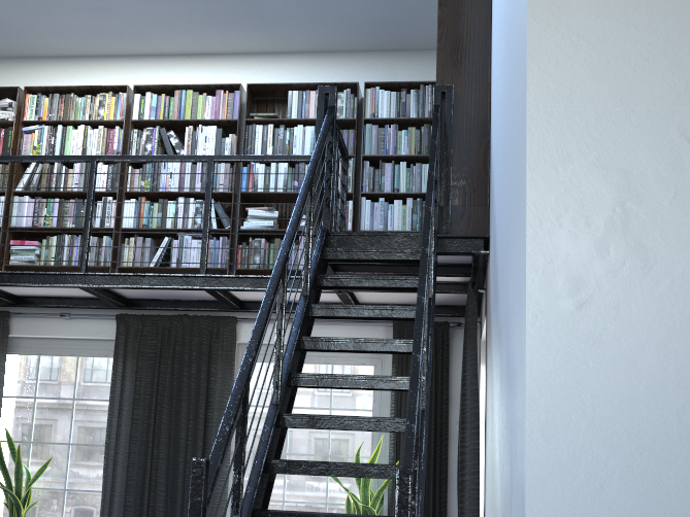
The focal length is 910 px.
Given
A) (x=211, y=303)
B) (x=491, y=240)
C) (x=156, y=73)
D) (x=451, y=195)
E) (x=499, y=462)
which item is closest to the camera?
(x=499, y=462)

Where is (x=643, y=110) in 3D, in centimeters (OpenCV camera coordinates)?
(68, -34, 210)

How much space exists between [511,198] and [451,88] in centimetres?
226

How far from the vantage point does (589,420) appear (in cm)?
196

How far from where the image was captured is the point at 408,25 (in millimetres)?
6762

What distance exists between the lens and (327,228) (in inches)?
185

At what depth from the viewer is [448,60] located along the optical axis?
16.3 feet

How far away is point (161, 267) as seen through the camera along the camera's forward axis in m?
6.72

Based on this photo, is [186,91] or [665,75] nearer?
[665,75]

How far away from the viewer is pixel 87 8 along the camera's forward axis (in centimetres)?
670

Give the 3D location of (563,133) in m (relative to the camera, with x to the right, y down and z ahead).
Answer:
(0.50, -0.29, 2.11)

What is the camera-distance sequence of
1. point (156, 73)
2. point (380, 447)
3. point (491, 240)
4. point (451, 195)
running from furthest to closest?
point (156, 73)
point (380, 447)
point (451, 195)
point (491, 240)

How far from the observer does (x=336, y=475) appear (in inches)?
129

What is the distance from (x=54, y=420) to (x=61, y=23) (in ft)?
10.0

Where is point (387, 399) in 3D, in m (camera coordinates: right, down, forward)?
(0.31, 1.02, 6.60)

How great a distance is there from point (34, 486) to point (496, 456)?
15.4ft

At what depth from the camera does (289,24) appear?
6.82 meters

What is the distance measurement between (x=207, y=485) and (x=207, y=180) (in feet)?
12.6

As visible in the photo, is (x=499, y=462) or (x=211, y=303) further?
(x=211, y=303)

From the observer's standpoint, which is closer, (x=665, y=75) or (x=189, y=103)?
(x=665, y=75)

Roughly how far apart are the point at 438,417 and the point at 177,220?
2.40 metres

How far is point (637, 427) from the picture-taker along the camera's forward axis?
195cm

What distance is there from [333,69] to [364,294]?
1963 millimetres
